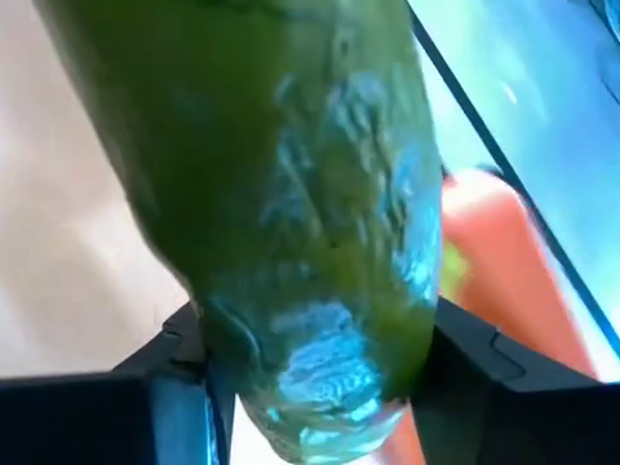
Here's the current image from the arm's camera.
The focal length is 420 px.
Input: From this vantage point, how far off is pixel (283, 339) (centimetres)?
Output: 6.8 centimeters.
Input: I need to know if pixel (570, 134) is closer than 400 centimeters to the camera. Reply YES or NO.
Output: YES.
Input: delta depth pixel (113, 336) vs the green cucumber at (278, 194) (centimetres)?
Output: 16.6 centimeters.
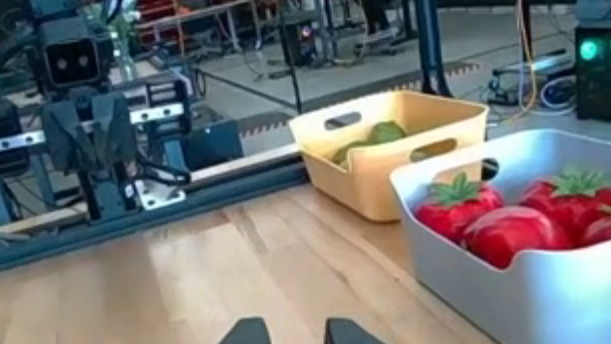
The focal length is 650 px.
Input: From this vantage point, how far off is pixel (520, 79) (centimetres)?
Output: 367.6 centimeters.
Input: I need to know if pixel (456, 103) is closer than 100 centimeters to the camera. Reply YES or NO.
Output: YES.
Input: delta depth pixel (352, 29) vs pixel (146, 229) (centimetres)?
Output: 383.3 centimeters.
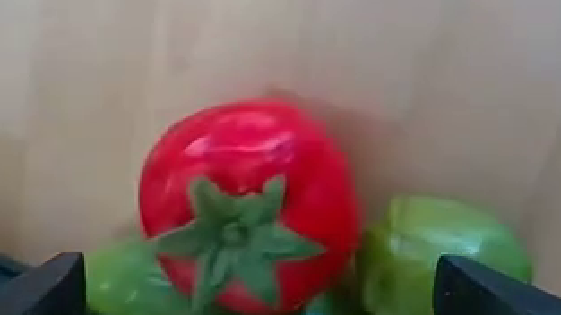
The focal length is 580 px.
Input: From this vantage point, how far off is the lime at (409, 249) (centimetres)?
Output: 18.4 centimeters.
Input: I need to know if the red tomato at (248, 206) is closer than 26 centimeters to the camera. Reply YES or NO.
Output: YES.
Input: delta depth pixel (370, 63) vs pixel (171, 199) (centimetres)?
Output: 2.9 centimeters.
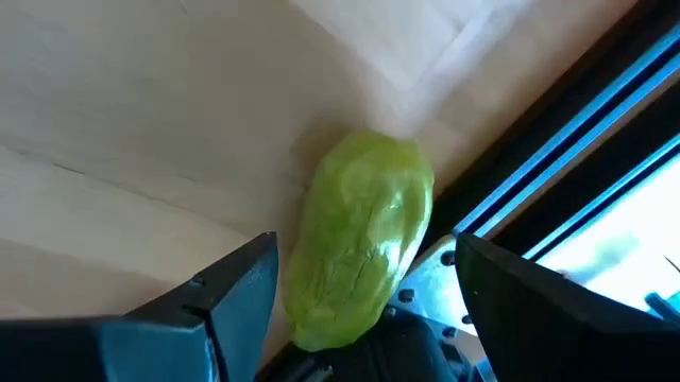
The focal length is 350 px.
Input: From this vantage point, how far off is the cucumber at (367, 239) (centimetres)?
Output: 11.3 centimeters.
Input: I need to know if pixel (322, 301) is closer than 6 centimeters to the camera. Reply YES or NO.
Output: NO.
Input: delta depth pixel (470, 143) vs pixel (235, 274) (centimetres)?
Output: 7.4 centimeters.
